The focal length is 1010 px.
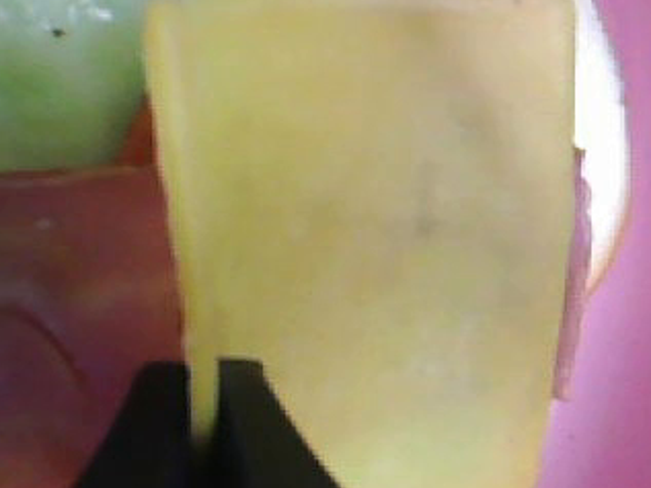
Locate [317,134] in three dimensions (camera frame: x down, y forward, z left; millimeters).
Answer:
(-14, 128, 1)

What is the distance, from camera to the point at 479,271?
0.146 metres

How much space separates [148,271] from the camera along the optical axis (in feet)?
0.388

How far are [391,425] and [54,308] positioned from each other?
0.053 m

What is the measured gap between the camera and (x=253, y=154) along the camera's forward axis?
0.404ft

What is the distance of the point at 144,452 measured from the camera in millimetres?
94

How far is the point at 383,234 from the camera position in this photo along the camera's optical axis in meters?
0.136

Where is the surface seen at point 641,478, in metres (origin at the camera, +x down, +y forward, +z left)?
(0.041, 0.194, -0.055)

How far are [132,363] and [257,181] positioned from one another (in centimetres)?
2.7

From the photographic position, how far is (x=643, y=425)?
195mm

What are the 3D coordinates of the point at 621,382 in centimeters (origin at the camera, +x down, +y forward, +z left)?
(2.5, 19.7, -5.3)

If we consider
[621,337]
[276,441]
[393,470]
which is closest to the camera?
[276,441]

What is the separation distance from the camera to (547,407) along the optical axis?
16.0 centimetres

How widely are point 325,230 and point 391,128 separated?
1.6cm

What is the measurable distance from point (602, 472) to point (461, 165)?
83 millimetres

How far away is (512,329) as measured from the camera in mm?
152

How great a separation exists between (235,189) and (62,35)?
0.093ft

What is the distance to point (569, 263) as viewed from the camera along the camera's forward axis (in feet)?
0.520

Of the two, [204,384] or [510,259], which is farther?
[510,259]

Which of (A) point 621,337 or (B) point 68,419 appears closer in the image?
(B) point 68,419

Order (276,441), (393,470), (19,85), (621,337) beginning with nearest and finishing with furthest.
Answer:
(276,441) < (19,85) < (393,470) < (621,337)
